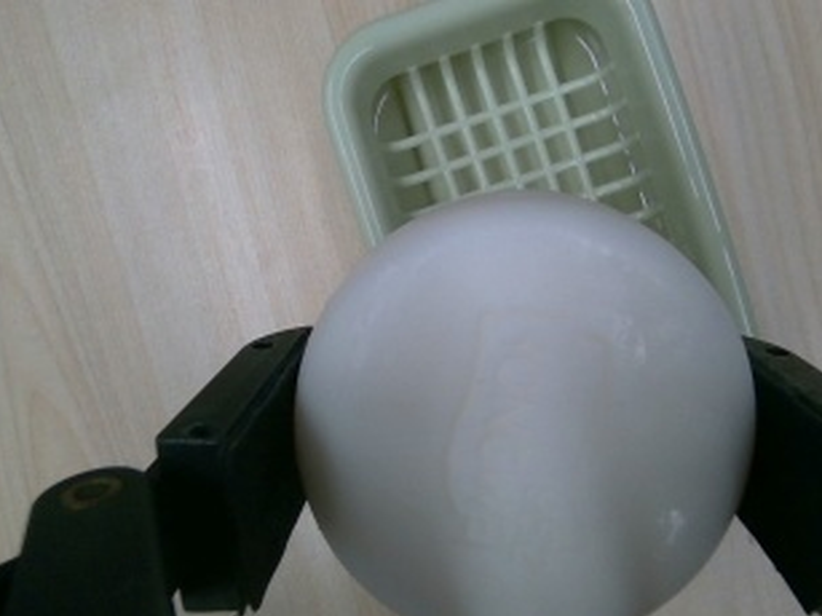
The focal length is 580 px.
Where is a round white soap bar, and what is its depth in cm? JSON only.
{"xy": [526, 405], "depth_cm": 7.0}
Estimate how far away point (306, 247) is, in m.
0.177
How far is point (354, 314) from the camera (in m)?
0.074
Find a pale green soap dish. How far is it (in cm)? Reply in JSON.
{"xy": [496, 95], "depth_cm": 16.3}
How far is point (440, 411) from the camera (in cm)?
7.1
